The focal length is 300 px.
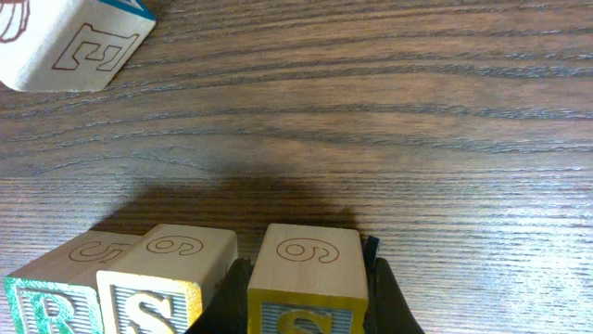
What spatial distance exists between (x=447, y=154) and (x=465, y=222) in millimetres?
23

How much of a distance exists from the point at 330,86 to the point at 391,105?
1.9 cm

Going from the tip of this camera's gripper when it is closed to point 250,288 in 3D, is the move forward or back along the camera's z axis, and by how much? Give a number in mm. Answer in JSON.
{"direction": "back", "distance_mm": 24}

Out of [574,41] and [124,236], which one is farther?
[124,236]

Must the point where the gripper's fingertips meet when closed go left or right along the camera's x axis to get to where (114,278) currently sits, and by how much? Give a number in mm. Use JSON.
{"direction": "left", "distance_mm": 49}

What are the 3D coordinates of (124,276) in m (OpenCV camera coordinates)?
(-0.046, 0.030, 0.081)

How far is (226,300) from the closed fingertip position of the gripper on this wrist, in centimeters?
3.1

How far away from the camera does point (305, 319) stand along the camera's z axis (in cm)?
7.2

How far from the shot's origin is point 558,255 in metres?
0.094

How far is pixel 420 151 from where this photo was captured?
0.303ft

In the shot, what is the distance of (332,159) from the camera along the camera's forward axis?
0.096 metres

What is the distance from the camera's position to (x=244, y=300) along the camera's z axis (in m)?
0.070

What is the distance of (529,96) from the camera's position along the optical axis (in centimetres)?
8.5

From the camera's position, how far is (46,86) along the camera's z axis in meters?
0.077

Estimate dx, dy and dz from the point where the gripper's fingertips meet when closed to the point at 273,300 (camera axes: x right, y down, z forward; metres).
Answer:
(-0.004, -0.006, -0.030)

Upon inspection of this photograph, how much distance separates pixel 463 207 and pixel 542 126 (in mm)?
32

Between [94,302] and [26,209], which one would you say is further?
[26,209]

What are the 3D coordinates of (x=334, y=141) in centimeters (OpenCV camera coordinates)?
(1.3, -0.8, 9.5)

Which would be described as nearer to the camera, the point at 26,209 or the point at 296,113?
the point at 296,113

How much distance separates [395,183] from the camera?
0.096 meters

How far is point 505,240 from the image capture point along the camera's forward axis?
9.5 centimetres

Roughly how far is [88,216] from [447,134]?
13.0 centimetres

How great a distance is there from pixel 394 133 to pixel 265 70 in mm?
44

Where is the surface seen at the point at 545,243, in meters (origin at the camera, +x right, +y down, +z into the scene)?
(0.079, 0.024, 0.094)

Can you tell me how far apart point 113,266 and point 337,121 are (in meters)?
0.077
